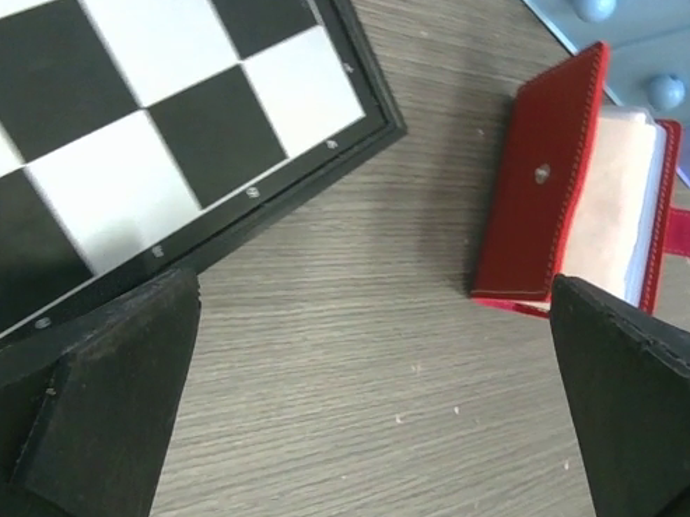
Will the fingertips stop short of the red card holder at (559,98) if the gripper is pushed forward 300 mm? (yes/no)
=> no
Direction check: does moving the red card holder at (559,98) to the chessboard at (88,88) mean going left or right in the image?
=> left
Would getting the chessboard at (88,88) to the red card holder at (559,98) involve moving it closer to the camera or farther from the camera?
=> farther
